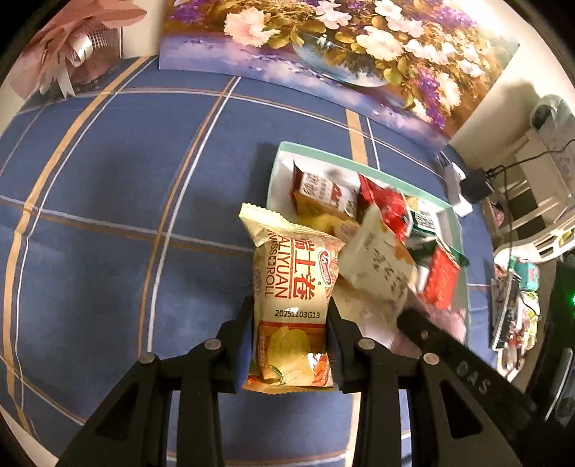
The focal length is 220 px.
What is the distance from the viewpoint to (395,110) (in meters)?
0.32

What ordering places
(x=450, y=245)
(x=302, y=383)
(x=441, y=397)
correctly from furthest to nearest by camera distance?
(x=450, y=245), (x=302, y=383), (x=441, y=397)

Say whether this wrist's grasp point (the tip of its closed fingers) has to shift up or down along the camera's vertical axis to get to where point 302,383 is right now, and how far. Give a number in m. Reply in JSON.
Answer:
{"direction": "down", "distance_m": 0.029}

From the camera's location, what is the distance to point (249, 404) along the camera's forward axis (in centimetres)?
15.4

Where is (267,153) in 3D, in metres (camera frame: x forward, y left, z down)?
(0.244, 0.022, -0.109)

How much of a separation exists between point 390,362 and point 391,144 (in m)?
0.38

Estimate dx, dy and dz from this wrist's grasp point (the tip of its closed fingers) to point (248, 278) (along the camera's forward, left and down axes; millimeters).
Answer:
(62, 33, -6)

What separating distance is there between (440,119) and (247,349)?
0.49 m

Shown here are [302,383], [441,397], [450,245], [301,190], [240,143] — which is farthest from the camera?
[450,245]

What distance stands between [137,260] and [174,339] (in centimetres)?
7.8

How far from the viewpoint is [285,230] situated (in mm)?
111

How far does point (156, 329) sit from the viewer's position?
153 mm

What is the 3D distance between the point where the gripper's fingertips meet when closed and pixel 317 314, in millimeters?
37

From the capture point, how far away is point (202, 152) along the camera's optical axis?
220 millimetres

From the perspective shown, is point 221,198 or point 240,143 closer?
point 221,198

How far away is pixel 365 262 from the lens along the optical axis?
0.514 ft

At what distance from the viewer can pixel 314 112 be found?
299 mm

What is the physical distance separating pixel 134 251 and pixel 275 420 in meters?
0.20

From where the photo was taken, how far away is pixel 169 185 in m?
0.20

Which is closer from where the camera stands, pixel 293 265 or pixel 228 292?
pixel 293 265

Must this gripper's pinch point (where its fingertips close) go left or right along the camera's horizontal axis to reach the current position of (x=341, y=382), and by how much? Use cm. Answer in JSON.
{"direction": "right", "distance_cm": 2.0}

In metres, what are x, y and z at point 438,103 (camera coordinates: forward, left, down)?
(0.279, -0.288, -0.271)

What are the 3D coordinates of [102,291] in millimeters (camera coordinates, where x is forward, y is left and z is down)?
(146, 168, 41)

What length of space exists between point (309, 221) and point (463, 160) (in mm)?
630

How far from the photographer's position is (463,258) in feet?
0.74

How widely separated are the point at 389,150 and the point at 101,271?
432mm

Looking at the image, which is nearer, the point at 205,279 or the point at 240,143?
the point at 205,279
